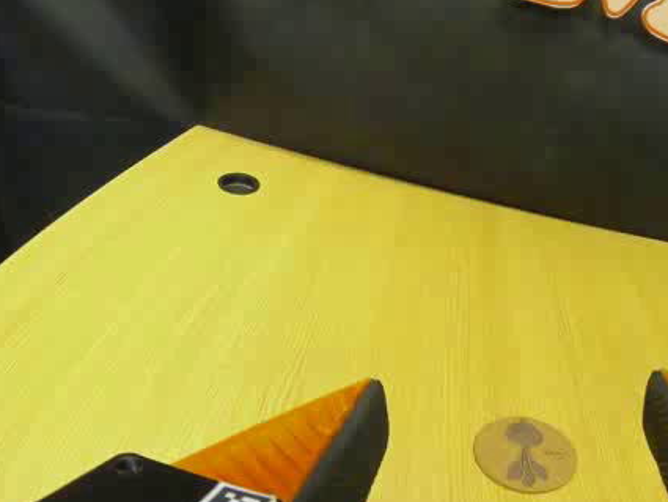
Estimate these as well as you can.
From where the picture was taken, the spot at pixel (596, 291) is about 0.556m away.
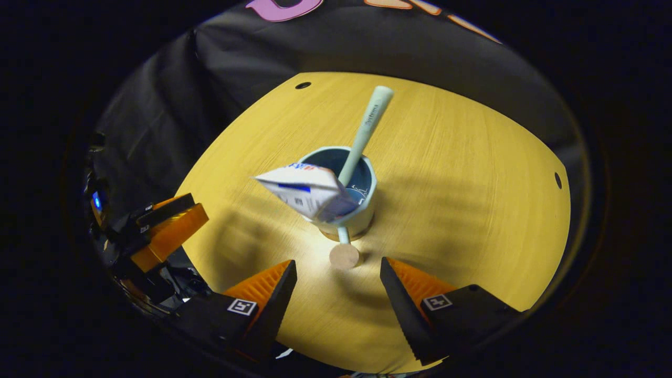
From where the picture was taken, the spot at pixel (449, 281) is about 0.146m away.
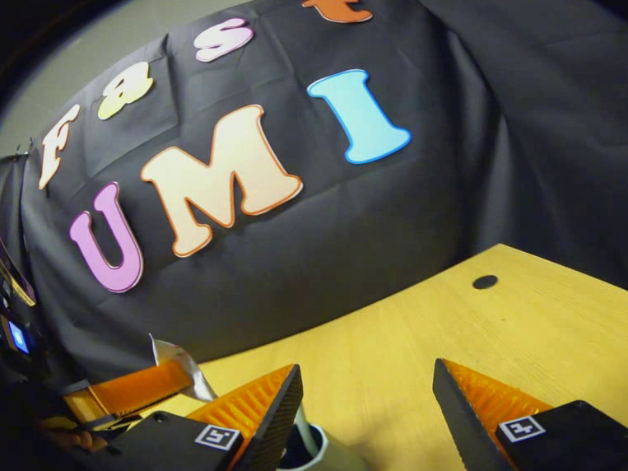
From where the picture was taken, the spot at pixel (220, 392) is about 0.455m away.
